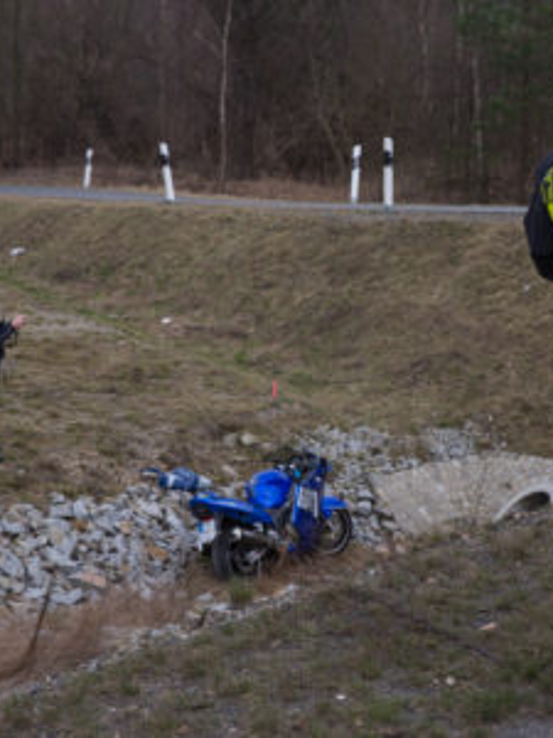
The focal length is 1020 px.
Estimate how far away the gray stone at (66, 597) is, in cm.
732.0
